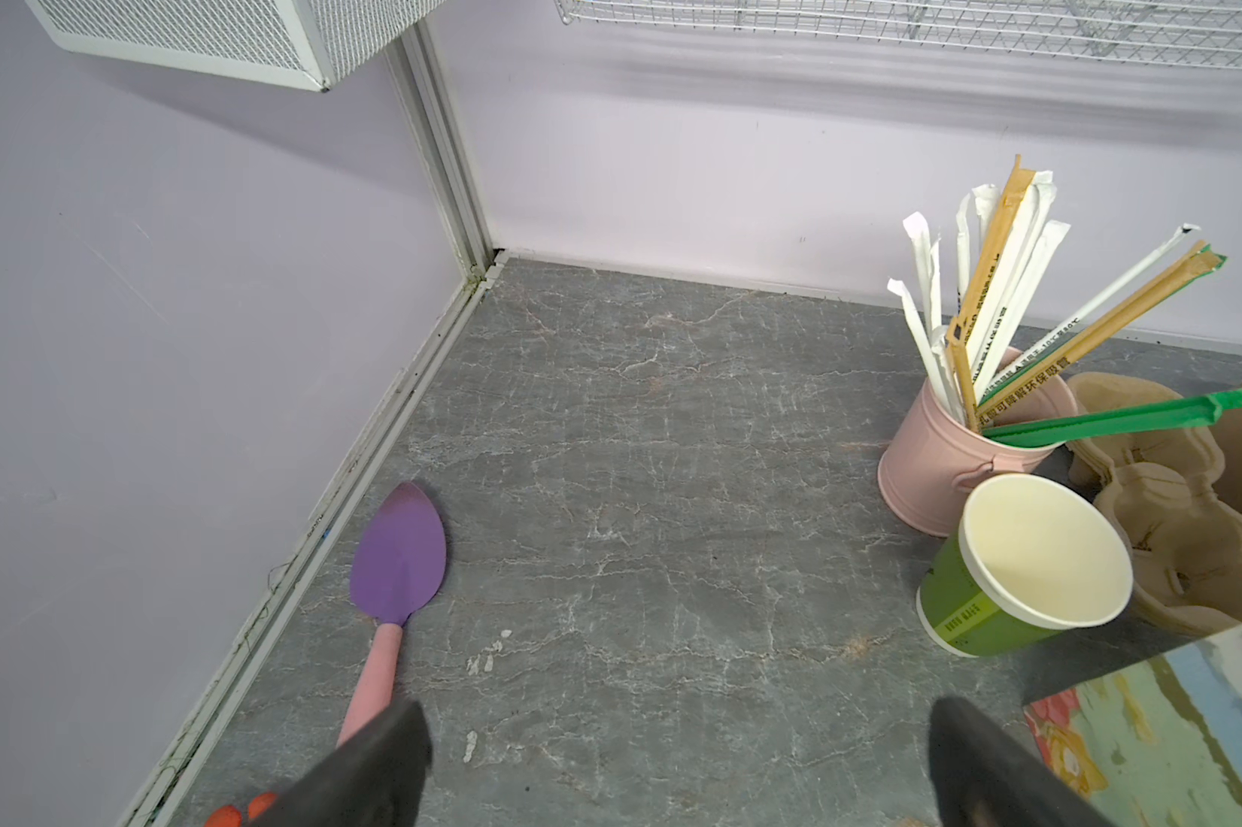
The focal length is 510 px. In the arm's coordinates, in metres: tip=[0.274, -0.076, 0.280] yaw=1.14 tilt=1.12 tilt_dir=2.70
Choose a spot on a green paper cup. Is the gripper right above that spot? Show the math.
Green paper cup: pixel (1031, 574)
Spot straight below the gripper: (655, 826)
Gap right in the image ≈ 0.251 m
Gap up in the image ≈ 0.123 m
Image right, in the arm's axes = (cos(yaw), sin(yaw)) = (cos(1.14), sin(1.14)) = (0.418, 0.909)
Image up, in the arm's axes = (-sin(yaw), cos(yaw)) = (-0.909, 0.418)
Move = gap right × image right + gap up × image up = 0.251 × (0.418, 0.909) + 0.123 × (-0.909, 0.418) = (-0.007, 0.280) m
Goal = tip + move = (0.274, -0.076) + (-0.007, 0.280) = (0.267, 0.204) m
Distance to move = √((-0.007)² + 0.280²) = 0.280 m
Lined up (within 0.02 m)? 0.280 ≥ 0.02, so no
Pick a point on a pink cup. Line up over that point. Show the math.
Pink cup: pixel (941, 458)
Spot straight below the gripper: (655, 826)
Gap right in the image ≈ 0.202 m
Gap up in the image ≈ 0.193 m
Image right, in the arm's axes = (cos(yaw), sin(yaw)) = (cos(1.14), sin(1.14)) = (0.418, 0.909)
Image up, in the arm's axes = (-sin(yaw), cos(yaw)) = (-0.909, 0.418)
Move = gap right × image right + gap up × image up = 0.202 × (0.418, 0.909) + 0.193 × (-0.909, 0.418) = (-0.091, 0.264) m
Goal = tip + move = (0.274, -0.076) + (-0.091, 0.264) = (0.183, 0.188) m
Distance to move = √((-0.091)² + 0.264²) = 0.279 m
Already lined up (within 0.02 m)? 0.279 ≥ 0.02, so no
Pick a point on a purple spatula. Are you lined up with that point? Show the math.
Purple spatula: pixel (399, 561)
Spot straight below the gripper: (655, 826)
Gap right in the image ≈ -0.201 m
Gap up in the image ≈ 0.160 m
Image right, in the arm's axes = (cos(yaw), sin(yaw)) = (cos(1.14), sin(1.14)) = (0.418, 0.909)
Image up, in the arm's axes = (-sin(yaw), cos(yaw)) = (-0.909, 0.418)
Move = gap right × image right + gap up × image up = -0.201 × (0.418, 0.909) + 0.160 × (-0.909, 0.418) = (-0.229, -0.116) m
Goal = tip + move = (0.274, -0.076) + (-0.229, -0.116) = (0.045, -0.192) m
Distance to move = √((-0.229)² + (-0.116)²) = 0.257 m
Lined up (within 0.02 m)? 0.257 ≥ 0.02, so no
